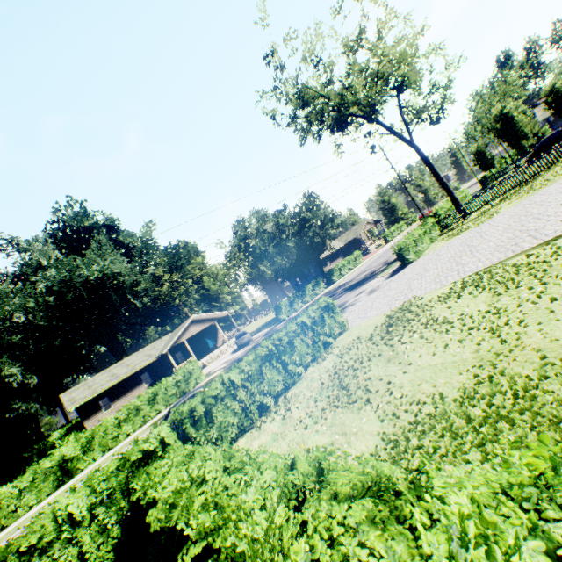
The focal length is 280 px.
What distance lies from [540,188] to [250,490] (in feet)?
67.0

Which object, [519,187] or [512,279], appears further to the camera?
[519,187]

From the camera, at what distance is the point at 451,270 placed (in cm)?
1173

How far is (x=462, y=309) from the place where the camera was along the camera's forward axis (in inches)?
292

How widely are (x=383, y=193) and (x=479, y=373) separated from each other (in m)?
65.9

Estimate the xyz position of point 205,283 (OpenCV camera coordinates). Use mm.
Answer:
(-17638, 510, 65250)

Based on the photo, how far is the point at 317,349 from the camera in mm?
12781

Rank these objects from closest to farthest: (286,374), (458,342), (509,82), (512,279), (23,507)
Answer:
(458,342), (512,279), (286,374), (23,507), (509,82)

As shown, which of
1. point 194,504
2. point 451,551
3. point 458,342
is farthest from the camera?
point 458,342

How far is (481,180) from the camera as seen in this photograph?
1768 inches

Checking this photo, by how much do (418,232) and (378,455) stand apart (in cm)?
2179

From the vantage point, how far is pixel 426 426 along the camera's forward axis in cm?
486

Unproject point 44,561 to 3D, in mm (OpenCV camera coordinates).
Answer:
(-5234, 6205, 6215)

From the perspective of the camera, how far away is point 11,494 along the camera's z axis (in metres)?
17.9

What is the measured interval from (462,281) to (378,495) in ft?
29.8

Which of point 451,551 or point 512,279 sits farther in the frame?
point 512,279

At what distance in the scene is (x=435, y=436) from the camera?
4.45 meters

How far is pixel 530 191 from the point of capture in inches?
655

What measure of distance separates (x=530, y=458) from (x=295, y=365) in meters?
10.4

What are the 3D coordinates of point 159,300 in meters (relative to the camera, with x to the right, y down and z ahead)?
(-23.62, 3.84, 54.56)

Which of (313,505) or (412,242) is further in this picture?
(412,242)

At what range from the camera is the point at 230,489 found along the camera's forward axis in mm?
3629

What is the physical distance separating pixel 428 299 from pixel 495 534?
29.9 ft
